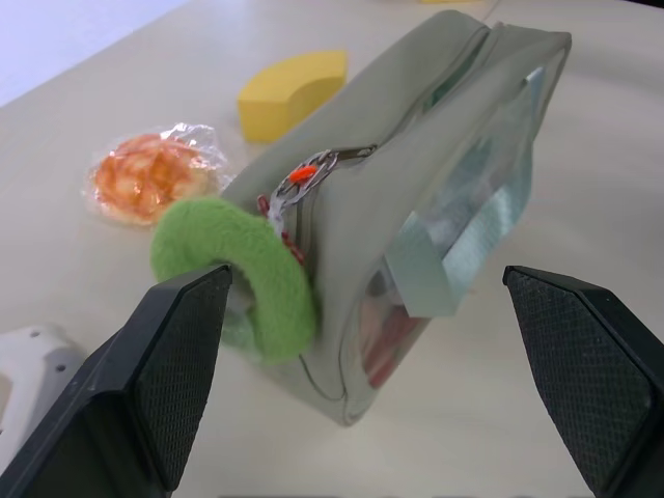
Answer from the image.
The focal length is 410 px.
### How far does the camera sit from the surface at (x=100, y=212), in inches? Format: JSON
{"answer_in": 13.7}

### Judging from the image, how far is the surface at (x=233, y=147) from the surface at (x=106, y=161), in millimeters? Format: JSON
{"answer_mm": 113}

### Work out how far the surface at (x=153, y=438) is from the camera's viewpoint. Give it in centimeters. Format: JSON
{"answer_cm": 6.2}

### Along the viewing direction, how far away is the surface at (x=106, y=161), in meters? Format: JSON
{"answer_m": 0.351}

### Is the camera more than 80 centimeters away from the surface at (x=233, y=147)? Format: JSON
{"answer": false}

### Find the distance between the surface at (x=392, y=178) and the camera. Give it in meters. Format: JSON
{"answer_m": 0.155}

